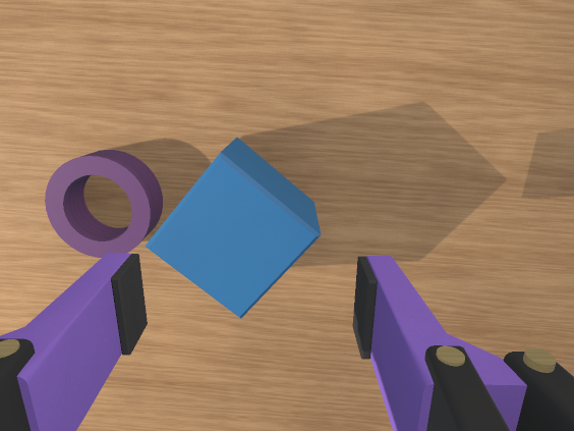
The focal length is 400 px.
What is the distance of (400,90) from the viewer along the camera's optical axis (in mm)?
180

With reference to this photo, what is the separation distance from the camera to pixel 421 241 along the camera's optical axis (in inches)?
7.98

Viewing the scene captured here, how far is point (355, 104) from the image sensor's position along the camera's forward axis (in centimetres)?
18.2

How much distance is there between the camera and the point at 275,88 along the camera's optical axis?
18.0cm

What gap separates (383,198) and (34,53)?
0.177 metres

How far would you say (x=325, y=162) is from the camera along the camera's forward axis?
191 mm

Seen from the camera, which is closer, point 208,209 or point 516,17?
point 208,209

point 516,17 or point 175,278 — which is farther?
point 175,278

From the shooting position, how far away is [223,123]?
0.608ft

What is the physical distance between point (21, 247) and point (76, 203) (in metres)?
0.047

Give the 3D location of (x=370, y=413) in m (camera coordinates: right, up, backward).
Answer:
(0.049, -0.115, -0.236)

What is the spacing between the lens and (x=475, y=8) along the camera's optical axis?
0.557 ft

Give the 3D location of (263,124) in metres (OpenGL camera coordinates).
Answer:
(-0.011, 0.043, -0.185)

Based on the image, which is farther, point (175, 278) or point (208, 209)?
point (175, 278)

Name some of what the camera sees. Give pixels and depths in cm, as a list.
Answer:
- cube (237,228): 14.9 cm

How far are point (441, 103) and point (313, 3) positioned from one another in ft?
0.236

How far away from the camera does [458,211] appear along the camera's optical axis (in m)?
0.197

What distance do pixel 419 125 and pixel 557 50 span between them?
64 millimetres
